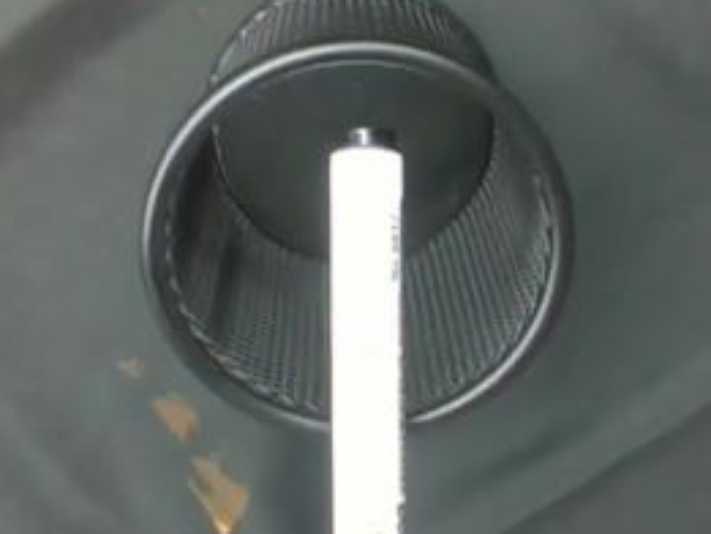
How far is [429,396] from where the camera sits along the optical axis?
27.5 centimetres

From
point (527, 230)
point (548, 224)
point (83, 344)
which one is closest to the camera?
point (548, 224)

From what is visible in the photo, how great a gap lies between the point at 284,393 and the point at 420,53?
0.084 metres

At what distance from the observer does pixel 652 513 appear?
0.387m

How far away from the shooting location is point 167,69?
1.095 ft

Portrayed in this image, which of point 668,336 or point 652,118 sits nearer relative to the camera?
point 652,118

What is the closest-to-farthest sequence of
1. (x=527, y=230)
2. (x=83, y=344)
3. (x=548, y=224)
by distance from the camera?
(x=548, y=224) → (x=527, y=230) → (x=83, y=344)

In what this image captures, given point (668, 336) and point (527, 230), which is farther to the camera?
point (668, 336)

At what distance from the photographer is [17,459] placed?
37.6 centimetres

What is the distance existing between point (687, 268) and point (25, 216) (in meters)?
0.190

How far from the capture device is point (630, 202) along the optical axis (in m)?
0.349

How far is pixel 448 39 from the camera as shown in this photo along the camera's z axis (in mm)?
287

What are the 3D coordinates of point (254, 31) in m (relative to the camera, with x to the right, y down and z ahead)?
(-0.025, -0.059, 0.310)

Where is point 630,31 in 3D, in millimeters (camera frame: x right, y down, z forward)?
(74, -64, 331)

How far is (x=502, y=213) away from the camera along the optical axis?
1.021ft

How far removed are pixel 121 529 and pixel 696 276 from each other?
0.629 ft

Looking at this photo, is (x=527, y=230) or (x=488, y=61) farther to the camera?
(x=488, y=61)

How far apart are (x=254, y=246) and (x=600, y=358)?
0.363 ft

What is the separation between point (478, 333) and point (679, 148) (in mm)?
99

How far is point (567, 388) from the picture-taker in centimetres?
37.0

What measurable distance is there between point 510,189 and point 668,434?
11.1 centimetres

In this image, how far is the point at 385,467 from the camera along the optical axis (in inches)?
6.32

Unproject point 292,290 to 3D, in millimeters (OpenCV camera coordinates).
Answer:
(-17, 6, 330)
